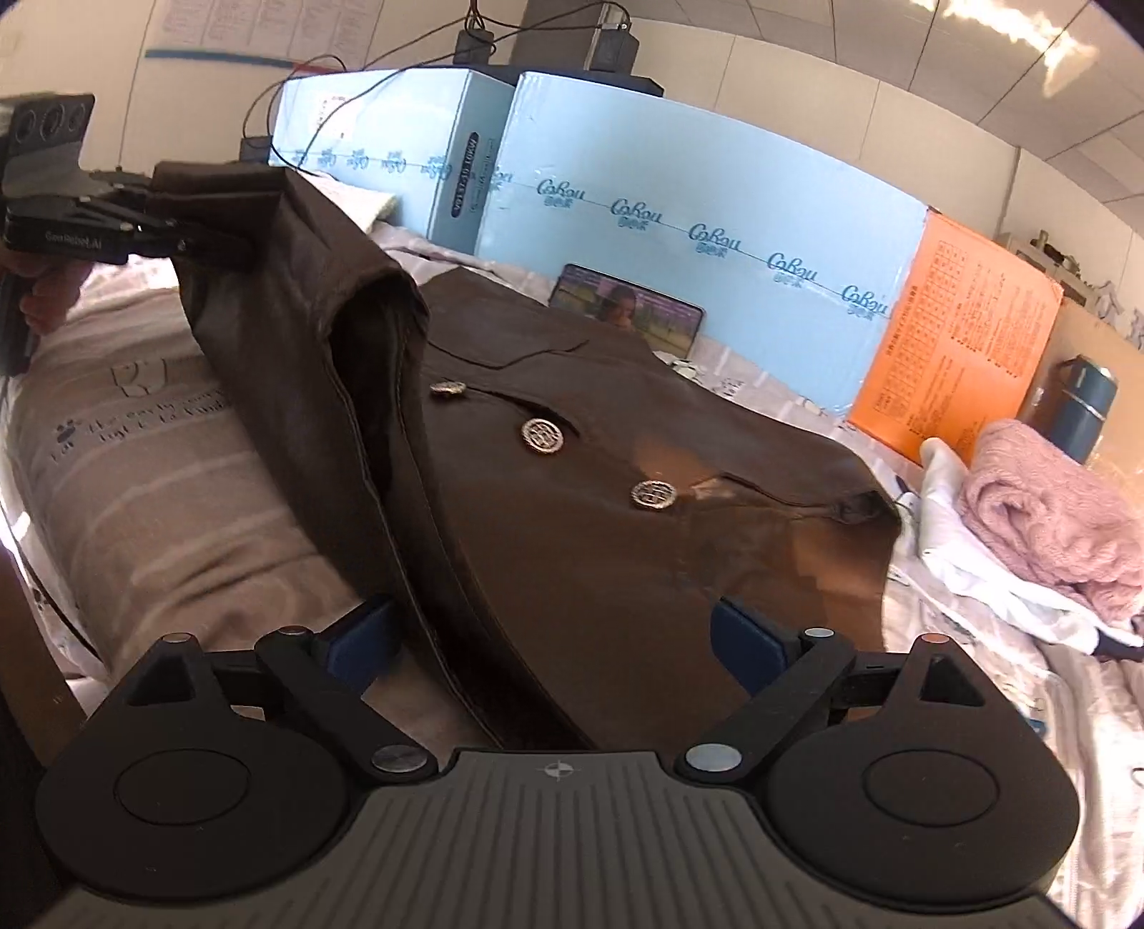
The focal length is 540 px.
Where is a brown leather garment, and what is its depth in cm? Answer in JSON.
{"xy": [558, 601], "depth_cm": 17.6}
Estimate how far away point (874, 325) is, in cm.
47.4
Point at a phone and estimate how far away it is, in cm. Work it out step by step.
Position in the image: (665, 321)
Opposite edges: (557, 281), (695, 335)
Apparent span = sqrt((695 - 557)^2 + (335 - 281)^2) = 148 px
Actual span ≈ 15.5 cm
Distance from the camera = focal length * actual span / apparent span = 540 * 15.5 / 148 = 56.6 cm
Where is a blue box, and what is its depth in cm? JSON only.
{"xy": [792, 246], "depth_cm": 47.0}
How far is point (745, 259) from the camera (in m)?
0.491
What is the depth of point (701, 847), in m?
0.042
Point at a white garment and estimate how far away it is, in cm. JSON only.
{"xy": [959, 559], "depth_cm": 27.7}
